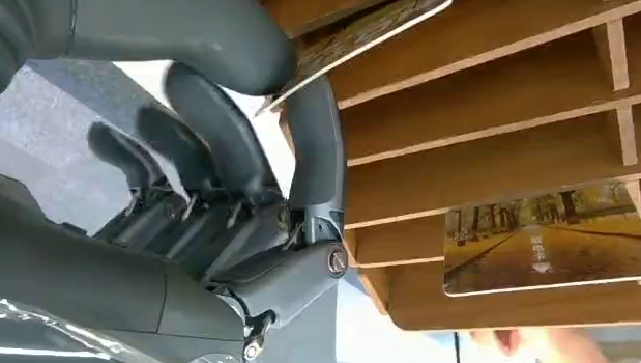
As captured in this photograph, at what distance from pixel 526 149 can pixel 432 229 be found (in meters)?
0.046

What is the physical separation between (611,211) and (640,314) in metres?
0.055

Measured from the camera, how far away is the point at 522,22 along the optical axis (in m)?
0.126

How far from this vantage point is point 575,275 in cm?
12.2

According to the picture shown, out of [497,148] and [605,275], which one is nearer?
[605,275]

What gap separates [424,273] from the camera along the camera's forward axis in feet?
0.683

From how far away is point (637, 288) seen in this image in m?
0.168

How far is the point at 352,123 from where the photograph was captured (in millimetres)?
167

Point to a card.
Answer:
(375, 24)

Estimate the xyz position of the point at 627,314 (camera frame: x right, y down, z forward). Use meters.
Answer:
(0.109, 0.047, 0.165)

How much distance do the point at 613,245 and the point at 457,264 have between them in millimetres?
42

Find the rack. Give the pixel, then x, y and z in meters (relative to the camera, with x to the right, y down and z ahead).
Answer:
[498,102], at (0.056, -0.025, 0.144)

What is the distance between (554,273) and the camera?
126mm

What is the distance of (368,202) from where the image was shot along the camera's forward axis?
176mm

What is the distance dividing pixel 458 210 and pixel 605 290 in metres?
0.066

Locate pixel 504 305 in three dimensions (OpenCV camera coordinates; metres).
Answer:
(0.074, 0.050, 0.184)

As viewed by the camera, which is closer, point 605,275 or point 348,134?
point 605,275

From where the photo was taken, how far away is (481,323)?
18.5 cm
